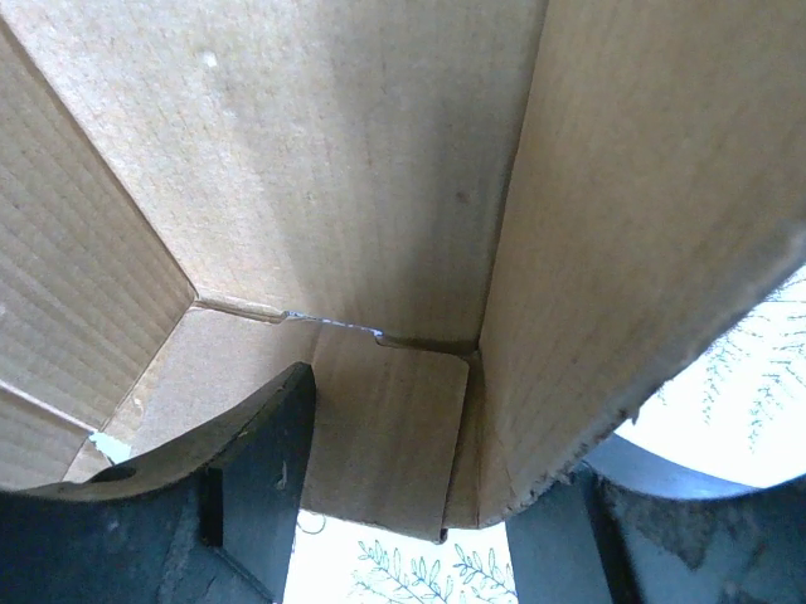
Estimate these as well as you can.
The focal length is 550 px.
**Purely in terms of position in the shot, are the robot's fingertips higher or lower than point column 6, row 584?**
Higher

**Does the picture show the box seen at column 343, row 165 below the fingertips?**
No

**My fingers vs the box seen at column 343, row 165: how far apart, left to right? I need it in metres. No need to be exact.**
Left: 0.01 m

